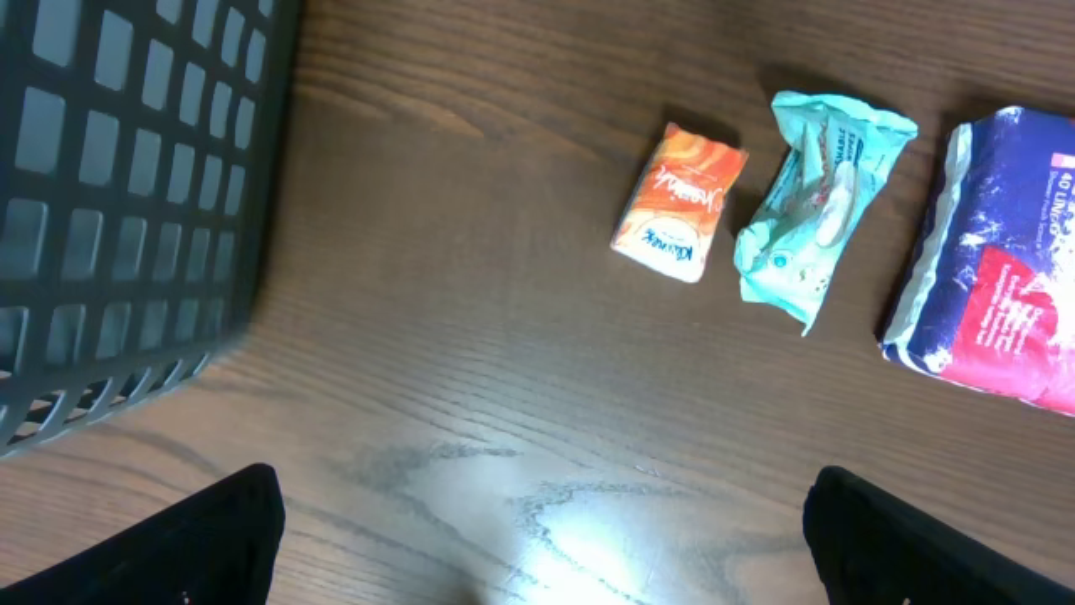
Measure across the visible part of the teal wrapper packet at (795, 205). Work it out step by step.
Real span ≈ 11.7 cm
Endpoints: (744, 300), (854, 100)
Span in pixels = sqrt((854 - 744)^2 + (300 - 100)^2) = 228 px
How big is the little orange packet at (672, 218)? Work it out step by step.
Real span ≈ 7.3 cm
Endpoints: (653, 268), (704, 138)
Span in pixels = sqrt((704 - 653)^2 + (268 - 138)^2) = 140 px
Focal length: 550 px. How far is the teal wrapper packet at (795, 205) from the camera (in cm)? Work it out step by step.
Distance = focal length * real span / span in pixels = 550 * 11.7 / 228 = 28.2 cm
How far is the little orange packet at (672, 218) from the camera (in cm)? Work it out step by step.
Distance = focal length * real span / span in pixels = 550 * 7.3 / 140 = 28.7 cm
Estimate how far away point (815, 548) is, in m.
0.093
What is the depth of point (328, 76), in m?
0.338
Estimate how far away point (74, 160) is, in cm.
18.5
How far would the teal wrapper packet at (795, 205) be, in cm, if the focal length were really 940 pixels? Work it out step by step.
Distance = focal length * real span / span in pixels = 940 * 11.7 / 228 = 48.2 cm
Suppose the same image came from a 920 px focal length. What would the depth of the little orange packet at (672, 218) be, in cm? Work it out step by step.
Distance = focal length * real span / span in pixels = 920 * 7.3 / 140 = 48.0 cm
